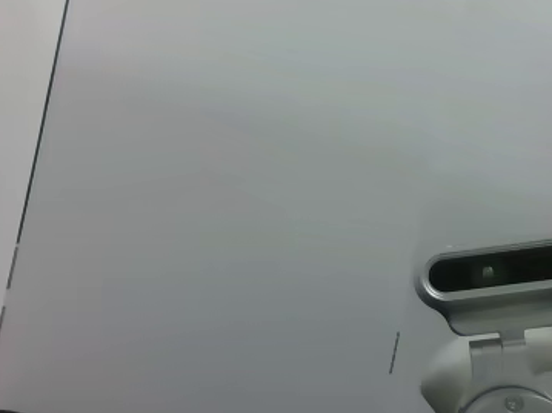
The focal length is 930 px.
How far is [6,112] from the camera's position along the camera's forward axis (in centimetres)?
82.7

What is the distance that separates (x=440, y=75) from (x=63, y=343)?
1.477ft

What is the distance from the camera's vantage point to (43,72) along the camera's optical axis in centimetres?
87.2

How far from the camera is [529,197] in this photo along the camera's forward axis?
0.893m

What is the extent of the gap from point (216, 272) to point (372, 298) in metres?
0.155

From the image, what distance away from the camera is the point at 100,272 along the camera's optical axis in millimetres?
920

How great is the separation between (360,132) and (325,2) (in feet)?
0.424

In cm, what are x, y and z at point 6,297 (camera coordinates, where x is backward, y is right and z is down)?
(-91.7, -26.1, 8.8)

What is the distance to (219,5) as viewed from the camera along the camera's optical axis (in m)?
0.895

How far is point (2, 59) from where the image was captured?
31.62 inches

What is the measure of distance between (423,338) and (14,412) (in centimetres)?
40.7

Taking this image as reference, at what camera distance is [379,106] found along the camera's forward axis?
0.898 m

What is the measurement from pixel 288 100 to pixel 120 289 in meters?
0.247

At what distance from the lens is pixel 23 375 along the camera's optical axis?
3.058 ft

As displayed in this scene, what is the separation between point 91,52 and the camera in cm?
90.0

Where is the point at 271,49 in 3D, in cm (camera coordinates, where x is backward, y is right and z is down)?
(-89.6, -0.4, -15.1)

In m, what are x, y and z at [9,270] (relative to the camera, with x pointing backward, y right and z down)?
(-0.904, -0.254, 0.062)

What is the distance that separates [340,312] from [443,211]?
14.0cm
